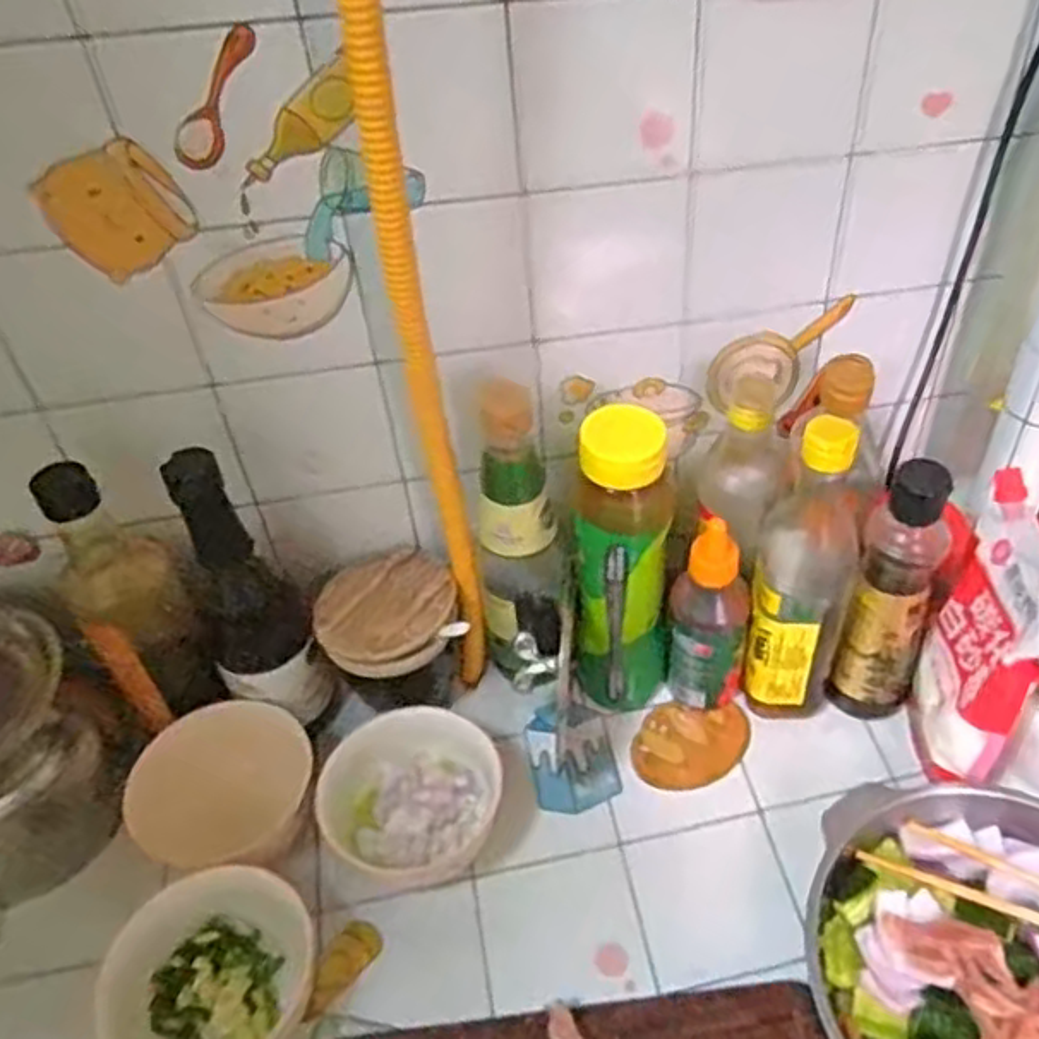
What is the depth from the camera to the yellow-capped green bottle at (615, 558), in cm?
64.2
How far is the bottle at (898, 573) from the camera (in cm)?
64.2
